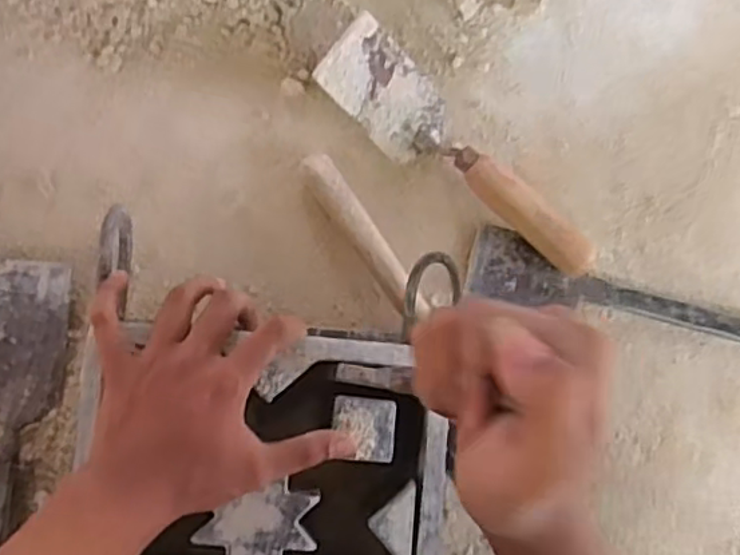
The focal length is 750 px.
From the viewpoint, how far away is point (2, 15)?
61.7cm

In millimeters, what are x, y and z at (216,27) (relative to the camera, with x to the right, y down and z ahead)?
(-128, -207, 631)

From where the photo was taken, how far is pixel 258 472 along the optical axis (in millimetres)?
437

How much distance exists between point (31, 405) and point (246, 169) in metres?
0.253

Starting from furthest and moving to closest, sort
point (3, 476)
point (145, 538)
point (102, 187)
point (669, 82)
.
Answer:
point (669, 82)
point (102, 187)
point (3, 476)
point (145, 538)

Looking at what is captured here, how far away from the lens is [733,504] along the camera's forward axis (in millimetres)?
632

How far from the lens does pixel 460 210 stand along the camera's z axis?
633 mm

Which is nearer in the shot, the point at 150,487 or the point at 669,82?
the point at 150,487

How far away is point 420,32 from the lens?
658mm

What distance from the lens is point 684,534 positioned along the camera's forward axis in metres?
0.620

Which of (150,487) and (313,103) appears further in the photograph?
(313,103)

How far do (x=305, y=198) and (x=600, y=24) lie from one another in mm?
308

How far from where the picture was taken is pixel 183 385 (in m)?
0.433

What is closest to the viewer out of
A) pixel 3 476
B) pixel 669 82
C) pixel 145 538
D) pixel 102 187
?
pixel 145 538

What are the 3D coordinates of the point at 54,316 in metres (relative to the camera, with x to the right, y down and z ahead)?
(-0.245, 0.031, 0.578)

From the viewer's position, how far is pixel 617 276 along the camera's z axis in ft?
2.111

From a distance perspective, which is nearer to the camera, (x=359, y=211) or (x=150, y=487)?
(x=150, y=487)

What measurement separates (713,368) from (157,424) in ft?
1.526

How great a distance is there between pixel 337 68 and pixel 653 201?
295 mm

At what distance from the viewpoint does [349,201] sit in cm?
59.9

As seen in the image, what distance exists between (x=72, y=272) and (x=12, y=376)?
0.093m

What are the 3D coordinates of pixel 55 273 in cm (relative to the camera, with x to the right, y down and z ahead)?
(-24.4, -0.3, 58.0)

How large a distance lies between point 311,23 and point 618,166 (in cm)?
29.2
